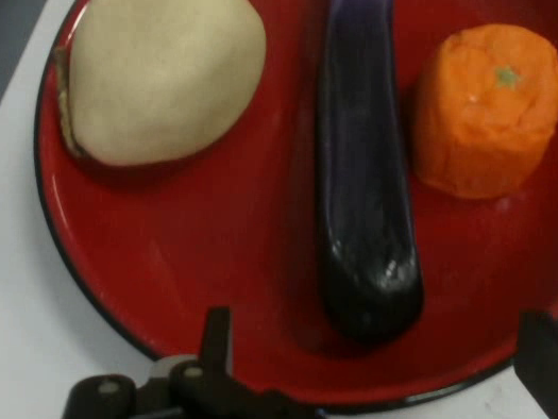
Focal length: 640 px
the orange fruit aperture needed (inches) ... 2.0
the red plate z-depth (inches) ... 11.1
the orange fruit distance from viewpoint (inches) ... 8.9
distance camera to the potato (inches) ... 9.4
